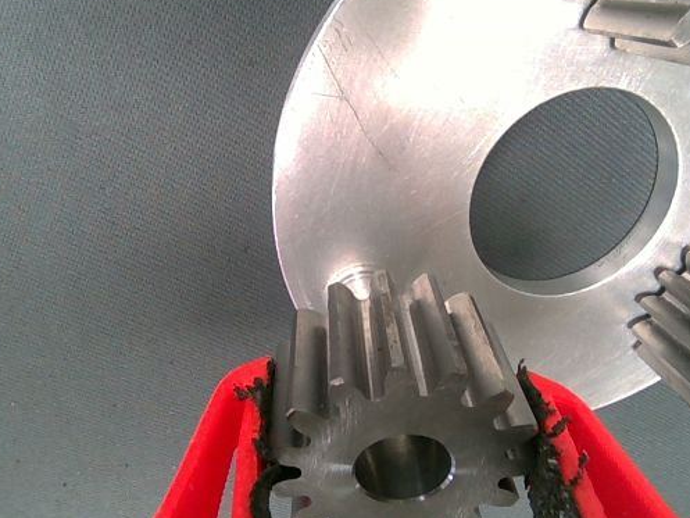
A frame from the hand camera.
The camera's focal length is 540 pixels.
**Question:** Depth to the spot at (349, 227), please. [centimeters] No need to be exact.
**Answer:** 12 centimeters.

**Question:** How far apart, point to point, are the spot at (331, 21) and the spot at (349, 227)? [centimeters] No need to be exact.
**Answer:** 4 centimeters.

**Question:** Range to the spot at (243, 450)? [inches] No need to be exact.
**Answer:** 3 inches.

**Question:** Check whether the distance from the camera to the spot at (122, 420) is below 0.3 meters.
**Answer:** Yep.

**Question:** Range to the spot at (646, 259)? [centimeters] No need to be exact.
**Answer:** 14 centimeters.

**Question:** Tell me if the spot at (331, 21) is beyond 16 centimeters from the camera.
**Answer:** Nope.

